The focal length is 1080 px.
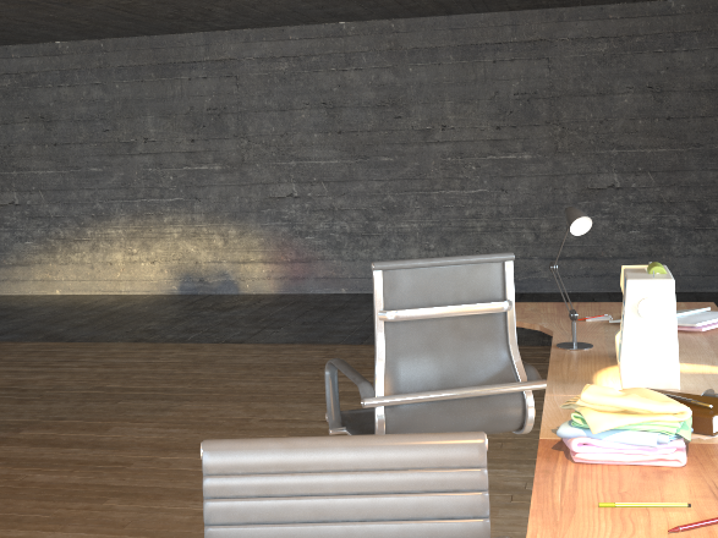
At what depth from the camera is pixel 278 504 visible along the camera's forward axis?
1880 millimetres

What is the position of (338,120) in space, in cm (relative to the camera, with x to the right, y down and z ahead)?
(-20, -142, 1028)

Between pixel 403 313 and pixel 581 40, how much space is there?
722 centimetres

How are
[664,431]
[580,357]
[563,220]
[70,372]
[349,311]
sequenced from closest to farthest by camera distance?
1. [664,431]
2. [580,357]
3. [70,372]
4. [349,311]
5. [563,220]

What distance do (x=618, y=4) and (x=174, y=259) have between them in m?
4.91

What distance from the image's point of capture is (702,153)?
9.68 m

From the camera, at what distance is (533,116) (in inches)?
391

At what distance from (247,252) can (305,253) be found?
581mm

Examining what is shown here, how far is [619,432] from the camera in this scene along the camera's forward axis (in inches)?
83.2

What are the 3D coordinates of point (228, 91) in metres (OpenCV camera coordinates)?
(-1.29, -1.74, 10.47)

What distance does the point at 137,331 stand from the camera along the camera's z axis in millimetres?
8676

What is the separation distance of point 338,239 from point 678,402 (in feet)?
27.2

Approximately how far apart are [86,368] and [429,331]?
4.18 metres

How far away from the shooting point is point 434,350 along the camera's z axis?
3.22 metres

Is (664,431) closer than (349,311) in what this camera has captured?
Yes

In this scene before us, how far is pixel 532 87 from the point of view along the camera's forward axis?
32.4 ft

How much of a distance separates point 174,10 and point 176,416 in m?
4.24

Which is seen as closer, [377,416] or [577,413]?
[577,413]

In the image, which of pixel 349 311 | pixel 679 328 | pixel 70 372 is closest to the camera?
pixel 679 328

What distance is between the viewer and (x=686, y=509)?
187 centimetres

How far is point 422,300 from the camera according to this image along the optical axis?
10.5 feet

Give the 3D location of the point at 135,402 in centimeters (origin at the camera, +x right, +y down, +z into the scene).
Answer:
(-121, 72, 594)

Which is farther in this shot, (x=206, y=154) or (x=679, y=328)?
(x=206, y=154)
